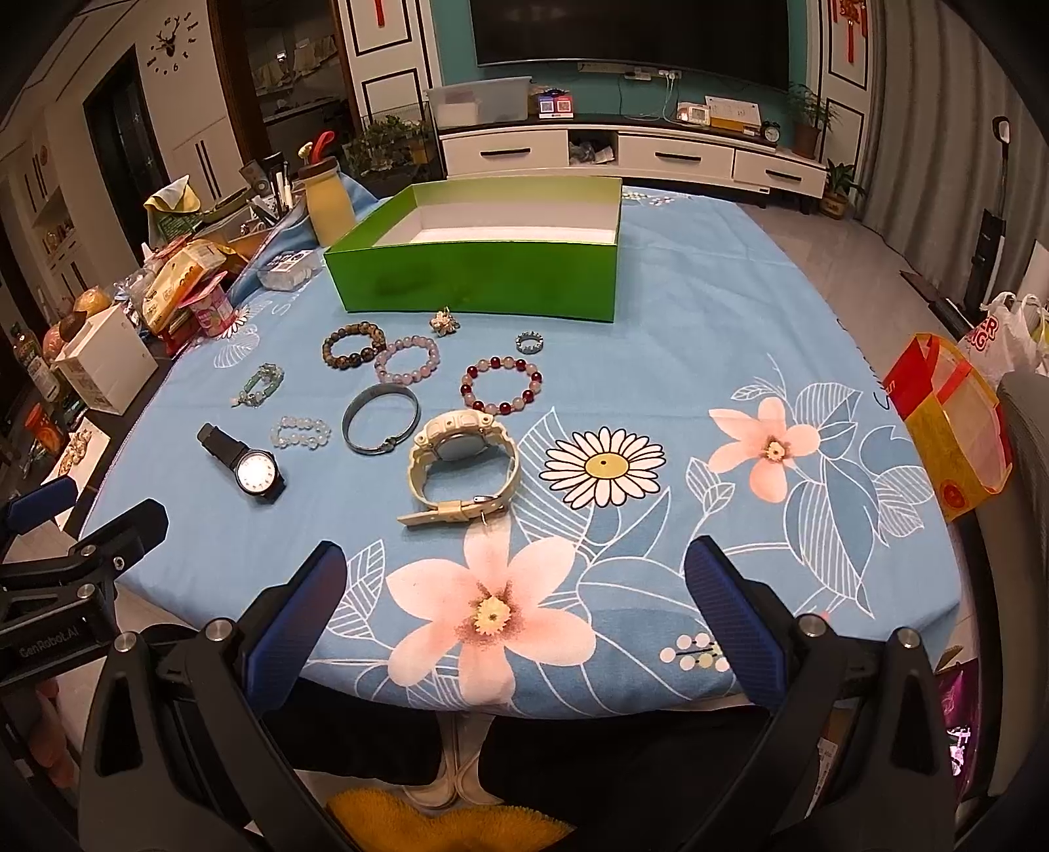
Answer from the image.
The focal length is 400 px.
Q: Which image half, right or left, should the arm drop a lid in so it is on the other side from the black watch at (x=256, y=471)?
A: right
Q: Printed on a clear overhead transparency and flipped over, which side of the cream watch at (x=453, y=436) would the black watch at (x=256, y=471) show up on, right or left?
A: right
